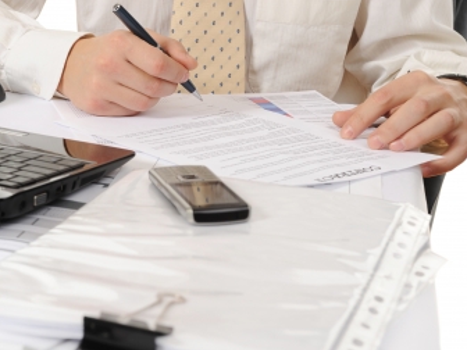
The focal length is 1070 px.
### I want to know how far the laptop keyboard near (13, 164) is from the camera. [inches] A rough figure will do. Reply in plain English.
In this image, the depth of the laptop keyboard near (13, 164) is roughly 30 in.

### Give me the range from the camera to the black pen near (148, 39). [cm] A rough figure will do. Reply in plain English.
Relative to the camera, the black pen near (148, 39) sits at a depth of 99 cm.

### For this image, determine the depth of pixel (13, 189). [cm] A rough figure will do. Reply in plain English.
From the lens, pixel (13, 189) is about 72 cm away.

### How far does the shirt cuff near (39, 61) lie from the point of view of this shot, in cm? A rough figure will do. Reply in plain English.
Relative to the camera, the shirt cuff near (39, 61) sits at a depth of 107 cm.

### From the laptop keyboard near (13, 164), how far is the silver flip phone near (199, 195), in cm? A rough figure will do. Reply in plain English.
The direct distance between the laptop keyboard near (13, 164) and the silver flip phone near (199, 195) works out to 14 cm.

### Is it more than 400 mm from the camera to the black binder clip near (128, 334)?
Yes

